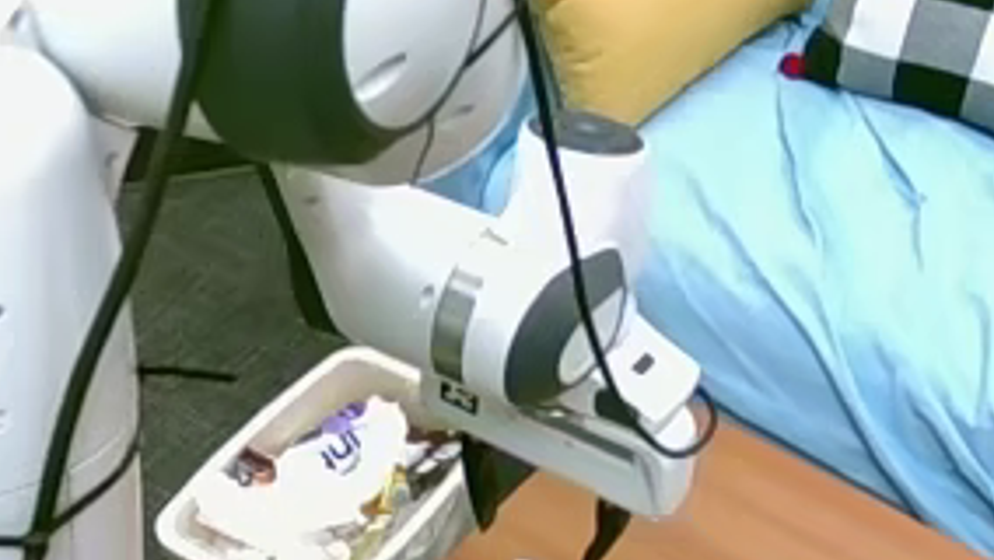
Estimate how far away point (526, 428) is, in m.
0.927
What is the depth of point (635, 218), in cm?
79.6
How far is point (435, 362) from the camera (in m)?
0.766
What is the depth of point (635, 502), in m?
0.907
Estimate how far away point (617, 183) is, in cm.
76.9
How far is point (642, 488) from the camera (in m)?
0.897
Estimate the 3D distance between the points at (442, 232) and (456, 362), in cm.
7.2
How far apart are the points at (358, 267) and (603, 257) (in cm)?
13.7
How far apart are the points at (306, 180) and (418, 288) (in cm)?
9.8
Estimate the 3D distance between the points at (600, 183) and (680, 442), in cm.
19.3
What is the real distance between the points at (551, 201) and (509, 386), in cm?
10.6
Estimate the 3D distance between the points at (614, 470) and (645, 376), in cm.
7.6
